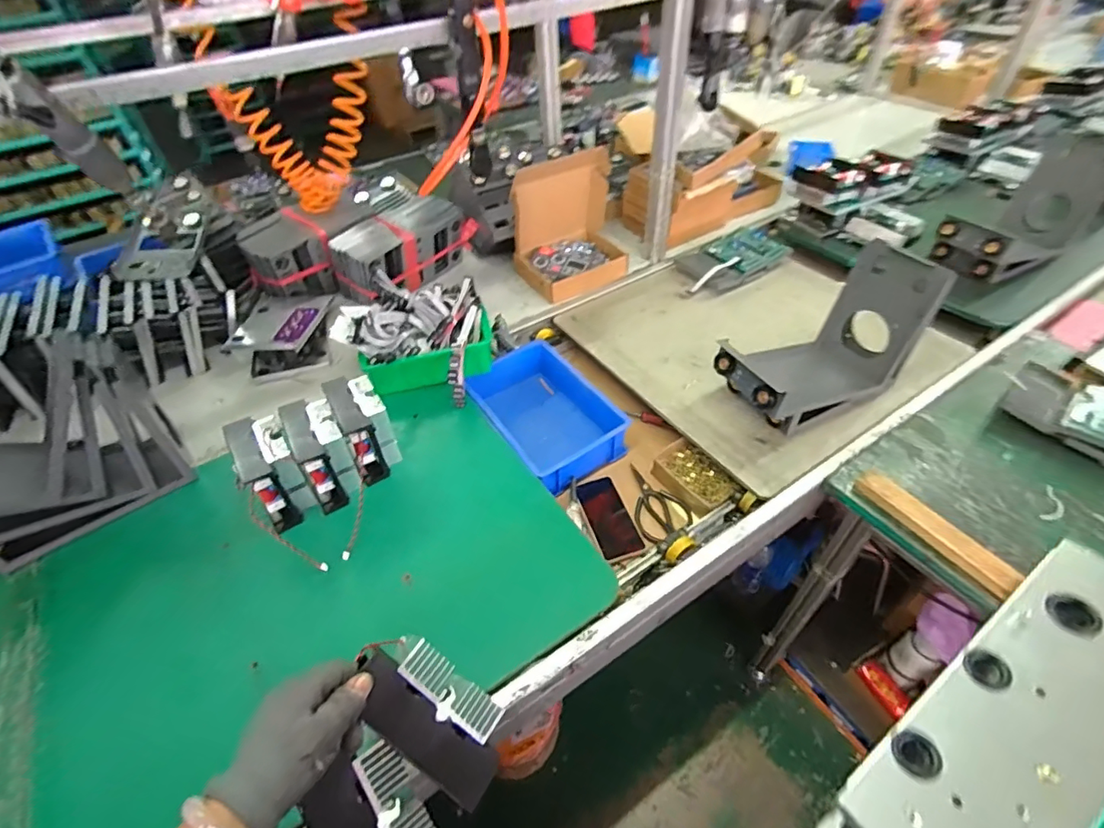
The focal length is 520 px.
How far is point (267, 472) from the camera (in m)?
0.744
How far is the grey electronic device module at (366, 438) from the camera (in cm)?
84.7
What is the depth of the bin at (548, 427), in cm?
98.6
